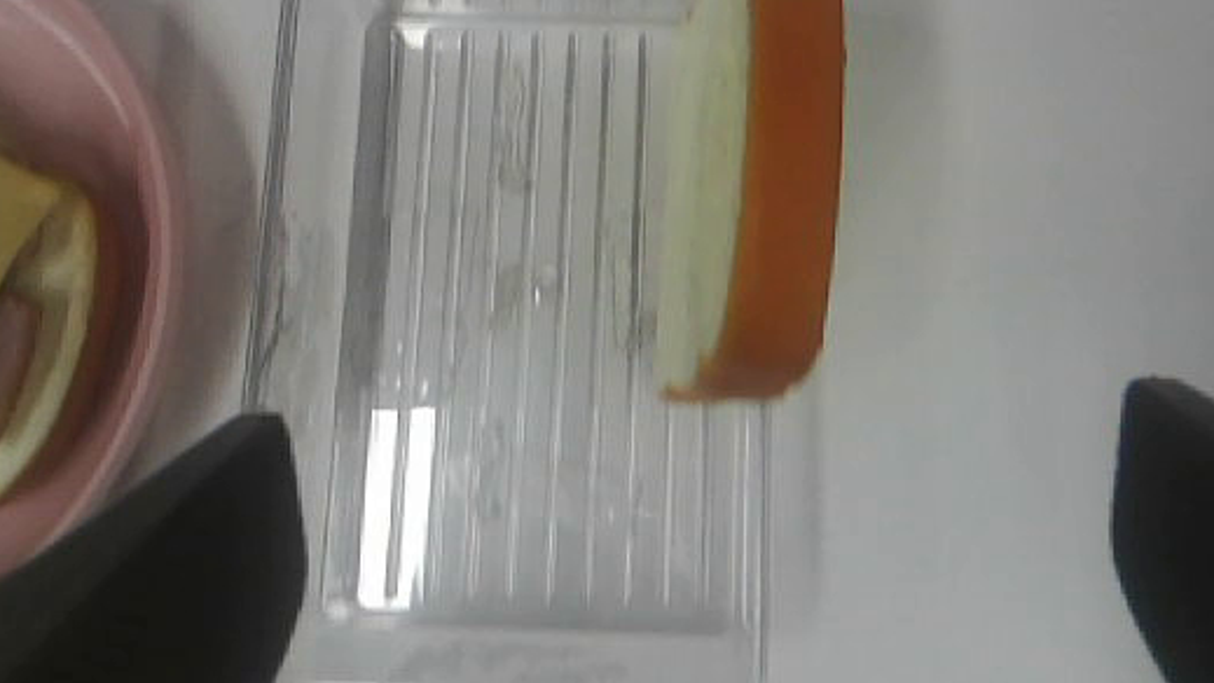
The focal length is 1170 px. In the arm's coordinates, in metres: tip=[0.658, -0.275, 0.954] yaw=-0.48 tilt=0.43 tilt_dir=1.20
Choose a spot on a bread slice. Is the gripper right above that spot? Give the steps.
Bread slice: pixel (761, 66)
Spot straight below the gripper: (703, 367)
Error right in the picture ≈ 0.010 m
Error up in the picture ≈ 0.057 m
Picture right, in the arm's axes = (cos(yaw), sin(yaw)) = (cos(-0.48), sin(-0.48)) = (0.887, -0.462)
Picture up, in the arm's axes = (-sin(yaw), cos(yaw)) = (0.462, 0.887)
Move = error right · picture right + error up · picture up = 0.010 · (0.887, -0.462) + 0.057 · (0.462, 0.887) = (0.035, 0.046) m
New position = tip + move = (0.658, -0.275) + (0.035, 0.046) = (0.693, -0.229) m
Length of the move = √(0.035² + 0.046²) = 0.058 m
Lined up (within 0.02 m)? 0.058 ≥ 0.02, so no
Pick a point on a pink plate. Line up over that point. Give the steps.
Pink plate: pixel (26, 54)
Spot straight below the gripper: (703, 367)
Error right in the picture ≈ -0.203 m
Error up in the picture ≈ 0.079 m
Picture right, in the arm's axes = (cos(yaw), sin(yaw)) = (cos(-0.48), sin(-0.48)) = (0.887, -0.462)
Picture up, in the arm's axes = (-sin(yaw), cos(yaw)) = (0.462, 0.887)
Move = error right · picture right + error up · picture up = -0.203 · (0.887, -0.462) + 0.079 · (0.462, 0.887) = (-0.144, 0.164) m
New position = tip + move = (0.658, -0.275) + (-0.144, 0.164) = (0.514, -0.111) m
Length of the move = √((-0.144)² + 0.164²) = 0.218 m
Lined up to begin with (within 0.02 m)? 0.218 ≥ 0.02, so no
